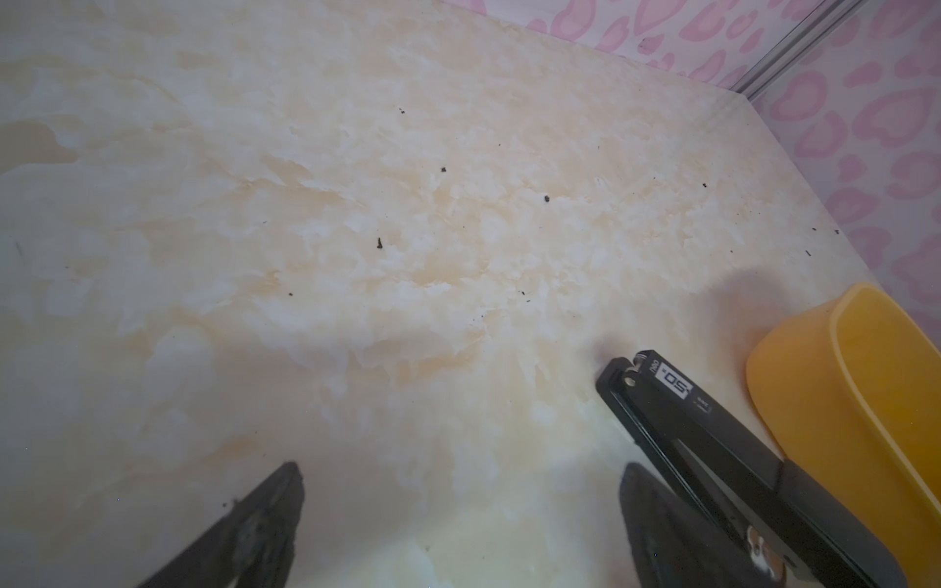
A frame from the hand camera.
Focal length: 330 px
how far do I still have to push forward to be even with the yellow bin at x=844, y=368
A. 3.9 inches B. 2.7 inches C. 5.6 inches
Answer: A.
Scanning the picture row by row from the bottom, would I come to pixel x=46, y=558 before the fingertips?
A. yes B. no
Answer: A.
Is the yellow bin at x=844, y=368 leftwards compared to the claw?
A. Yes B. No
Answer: B.
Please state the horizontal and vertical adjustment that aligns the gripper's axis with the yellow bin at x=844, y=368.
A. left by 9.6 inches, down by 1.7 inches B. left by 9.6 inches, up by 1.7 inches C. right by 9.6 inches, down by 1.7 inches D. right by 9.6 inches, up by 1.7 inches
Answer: C.
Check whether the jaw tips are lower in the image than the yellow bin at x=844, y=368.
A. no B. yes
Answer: B.
